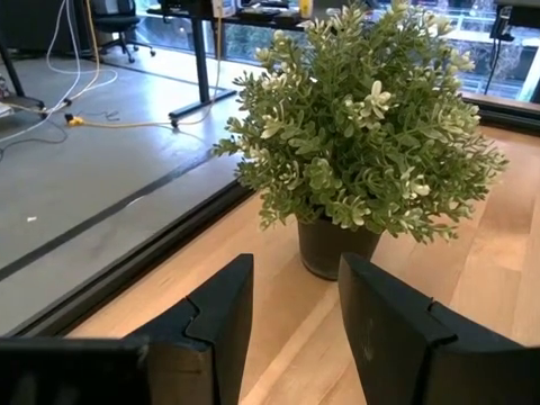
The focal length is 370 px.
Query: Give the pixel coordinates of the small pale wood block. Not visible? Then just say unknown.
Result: unknown
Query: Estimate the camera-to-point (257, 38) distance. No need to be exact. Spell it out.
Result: Three hundred thirty centimetres
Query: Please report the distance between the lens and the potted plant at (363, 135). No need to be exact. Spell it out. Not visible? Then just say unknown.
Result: Twenty-two centimetres
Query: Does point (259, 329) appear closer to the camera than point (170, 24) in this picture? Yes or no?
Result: Yes
